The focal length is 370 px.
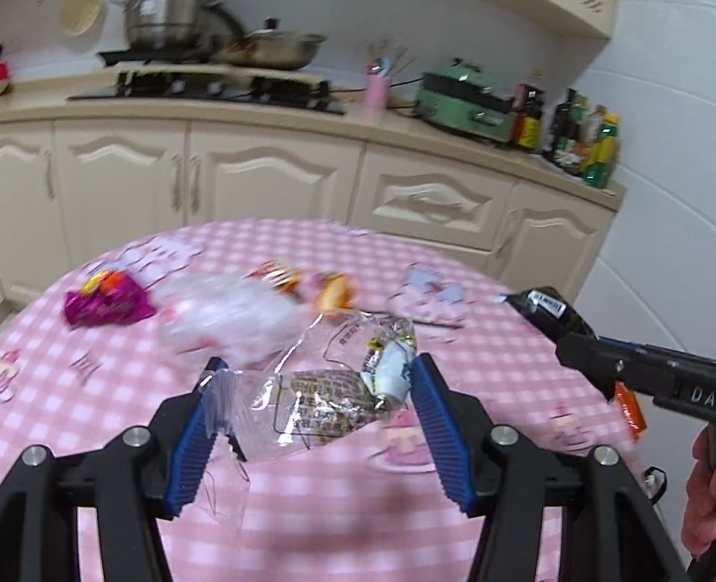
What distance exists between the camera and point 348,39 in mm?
1073

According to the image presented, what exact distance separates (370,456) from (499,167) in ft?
2.674

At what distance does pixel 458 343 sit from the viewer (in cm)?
33.3

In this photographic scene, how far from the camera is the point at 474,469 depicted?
0.071 m

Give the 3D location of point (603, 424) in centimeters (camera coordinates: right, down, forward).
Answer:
(23.2, 12.5, 27.3)

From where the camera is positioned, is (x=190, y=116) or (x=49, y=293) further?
(x=190, y=116)

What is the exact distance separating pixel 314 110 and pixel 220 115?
0.739ft

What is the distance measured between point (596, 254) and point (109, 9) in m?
1.940

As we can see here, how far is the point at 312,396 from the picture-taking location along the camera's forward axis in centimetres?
10.9

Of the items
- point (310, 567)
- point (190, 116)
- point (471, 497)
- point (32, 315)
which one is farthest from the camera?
point (190, 116)

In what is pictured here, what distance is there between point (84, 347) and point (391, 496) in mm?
242

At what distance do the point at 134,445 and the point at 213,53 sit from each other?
42.31 inches

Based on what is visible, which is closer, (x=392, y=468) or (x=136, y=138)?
(x=392, y=468)

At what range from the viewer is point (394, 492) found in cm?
20.1

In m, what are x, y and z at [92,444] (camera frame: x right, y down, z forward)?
(-0.156, 0.097, 0.168)

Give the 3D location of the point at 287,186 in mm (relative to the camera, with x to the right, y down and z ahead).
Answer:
(-160, -240, 818)

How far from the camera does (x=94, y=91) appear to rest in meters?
0.762

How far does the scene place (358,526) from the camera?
0.178 m

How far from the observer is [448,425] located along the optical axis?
85mm

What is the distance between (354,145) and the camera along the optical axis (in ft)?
2.562

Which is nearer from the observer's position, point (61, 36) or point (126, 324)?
point (126, 324)

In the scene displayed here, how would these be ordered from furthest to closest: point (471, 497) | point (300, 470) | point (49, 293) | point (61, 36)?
point (61, 36)
point (49, 293)
point (300, 470)
point (471, 497)

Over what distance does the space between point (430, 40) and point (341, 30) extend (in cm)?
32.5
